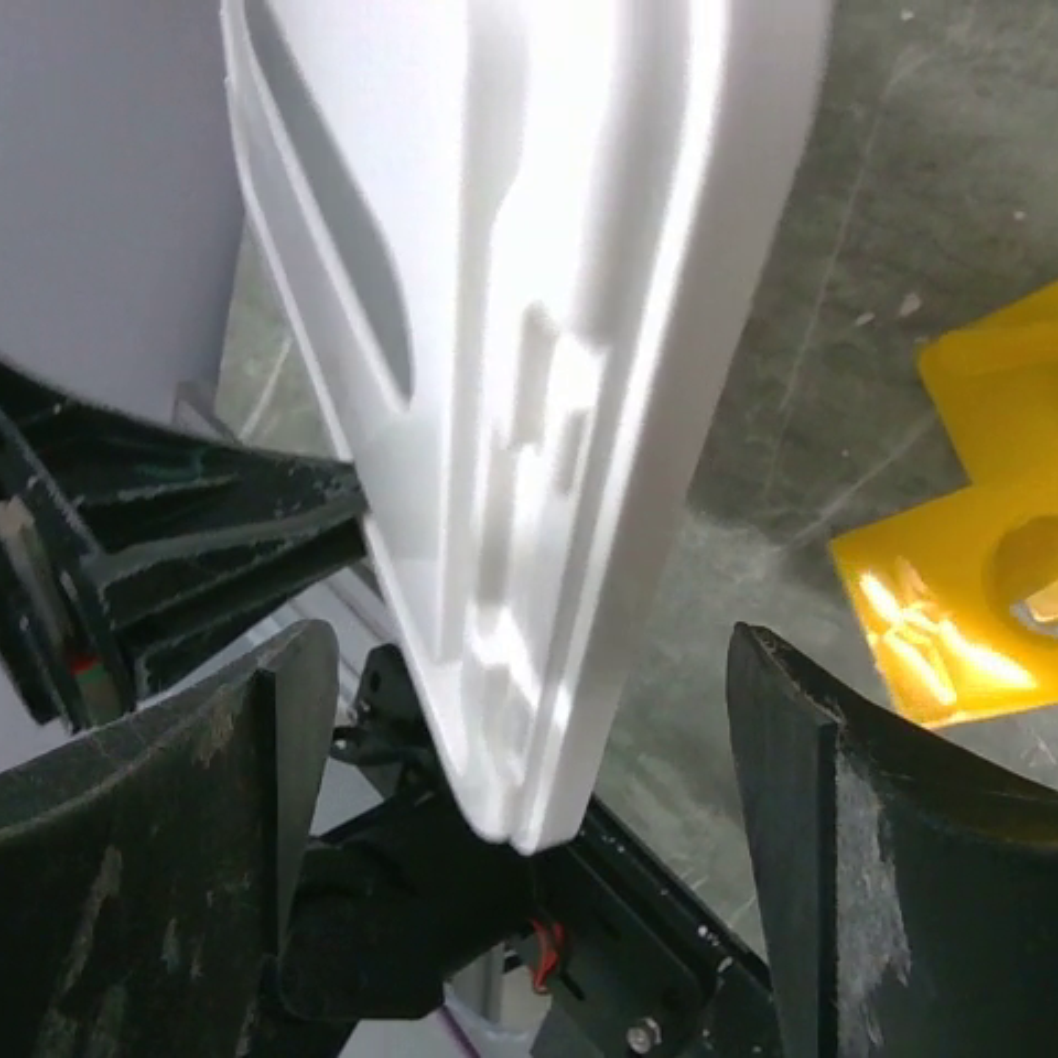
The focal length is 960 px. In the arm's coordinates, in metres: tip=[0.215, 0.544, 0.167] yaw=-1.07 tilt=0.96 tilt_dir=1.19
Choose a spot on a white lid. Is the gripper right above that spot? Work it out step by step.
White lid: at (521, 159)
Going straight down, the gripper lands at: (532, 644)
Offset right in the image ≈ 0.022 m
Offset up in the image ≈ 0.065 m
Image right, in the arm's axes = (cos(yaw), sin(yaw)) = (cos(-1.07), sin(-1.07)) = (0.480, -0.877)
Image up, in the arm's axes = (-sin(yaw), cos(yaw)) = (0.877, 0.480)
Move = offset right × image right + offset up × image up = 0.022 × (0.480, -0.877) + 0.065 × (0.877, 0.480) = (0.068, 0.012) m
New position = tip + move = (0.215, 0.544) + (0.068, 0.012) = (0.283, 0.556) m
Length of the move = √(0.068² + 0.012²) = 0.069 m
Lined up (within 0.02 m)? 0.069 ≥ 0.02, so no
